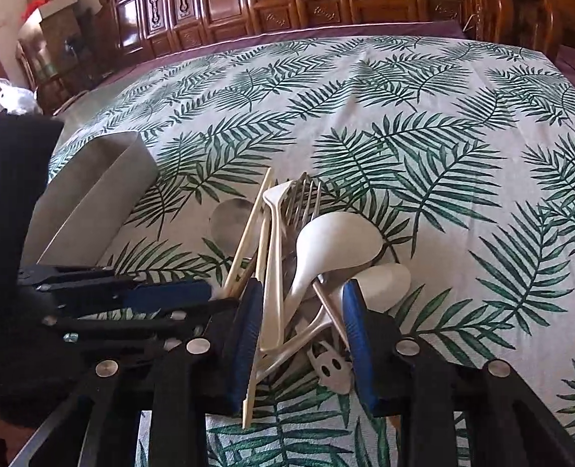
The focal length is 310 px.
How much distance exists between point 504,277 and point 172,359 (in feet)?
0.624

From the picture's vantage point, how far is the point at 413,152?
9.86 inches

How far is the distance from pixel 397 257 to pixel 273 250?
0.266ft

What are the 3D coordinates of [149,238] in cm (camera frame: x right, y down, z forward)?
(-12.6, 0.6, 26.2)

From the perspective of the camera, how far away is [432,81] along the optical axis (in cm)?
33.3

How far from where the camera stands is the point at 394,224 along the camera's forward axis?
0.210m

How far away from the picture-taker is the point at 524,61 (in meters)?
0.343

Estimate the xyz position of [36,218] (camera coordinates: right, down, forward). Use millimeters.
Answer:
(-299, -12, 276)

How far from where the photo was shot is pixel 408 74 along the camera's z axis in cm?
35.8

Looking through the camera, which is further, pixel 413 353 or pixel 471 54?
pixel 471 54

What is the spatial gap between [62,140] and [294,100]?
0.581 metres

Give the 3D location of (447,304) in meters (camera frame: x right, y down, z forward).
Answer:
(0.094, 0.044, 0.163)

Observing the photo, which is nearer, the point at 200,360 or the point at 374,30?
the point at 200,360

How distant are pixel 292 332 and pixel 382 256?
0.077m

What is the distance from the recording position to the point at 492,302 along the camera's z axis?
0.505ft

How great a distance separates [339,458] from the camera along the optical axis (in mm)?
125

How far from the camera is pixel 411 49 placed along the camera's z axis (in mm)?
420

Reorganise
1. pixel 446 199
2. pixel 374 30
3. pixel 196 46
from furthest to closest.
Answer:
pixel 196 46, pixel 374 30, pixel 446 199

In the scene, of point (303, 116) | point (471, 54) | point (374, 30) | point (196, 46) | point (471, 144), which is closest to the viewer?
point (471, 144)

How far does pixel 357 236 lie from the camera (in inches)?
7.20

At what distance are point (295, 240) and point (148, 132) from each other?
0.338 meters

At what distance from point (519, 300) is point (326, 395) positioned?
0.426 feet

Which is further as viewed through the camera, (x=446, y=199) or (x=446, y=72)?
(x=446, y=72)
